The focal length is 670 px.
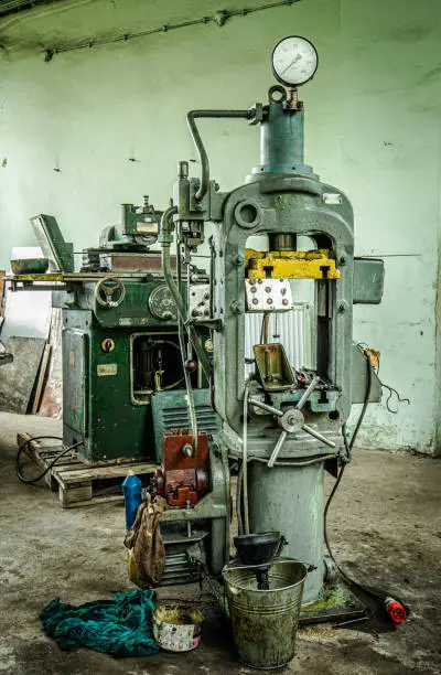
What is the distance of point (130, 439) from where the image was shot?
3752 millimetres

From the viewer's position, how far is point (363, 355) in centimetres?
252

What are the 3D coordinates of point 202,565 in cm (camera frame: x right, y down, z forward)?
(-7, 83, 244)

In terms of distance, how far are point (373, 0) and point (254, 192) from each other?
284 centimetres

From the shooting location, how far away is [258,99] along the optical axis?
495cm

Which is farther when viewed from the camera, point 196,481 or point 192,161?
point 192,161

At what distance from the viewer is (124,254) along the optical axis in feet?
12.7

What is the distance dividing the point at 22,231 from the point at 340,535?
4.43 metres

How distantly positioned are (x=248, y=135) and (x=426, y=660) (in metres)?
3.83

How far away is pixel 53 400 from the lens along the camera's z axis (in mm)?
5887

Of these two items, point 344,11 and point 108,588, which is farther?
point 344,11

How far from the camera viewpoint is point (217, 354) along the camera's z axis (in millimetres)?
2410

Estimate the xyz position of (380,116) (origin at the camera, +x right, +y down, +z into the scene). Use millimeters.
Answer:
(1067, -1471, 4457)

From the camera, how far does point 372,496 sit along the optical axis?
3709mm

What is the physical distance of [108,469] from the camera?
3641mm

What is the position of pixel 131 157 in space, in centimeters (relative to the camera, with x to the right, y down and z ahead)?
(-74, -150, 559)

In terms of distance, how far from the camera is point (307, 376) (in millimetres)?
2504

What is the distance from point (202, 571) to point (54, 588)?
624 millimetres

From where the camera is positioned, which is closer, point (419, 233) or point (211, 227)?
point (419, 233)

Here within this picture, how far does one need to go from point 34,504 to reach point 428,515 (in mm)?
2071

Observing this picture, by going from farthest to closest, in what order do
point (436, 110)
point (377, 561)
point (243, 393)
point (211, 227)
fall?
point (211, 227)
point (436, 110)
point (377, 561)
point (243, 393)

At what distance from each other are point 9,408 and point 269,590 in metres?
4.53

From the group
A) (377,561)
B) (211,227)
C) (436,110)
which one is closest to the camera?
(377,561)
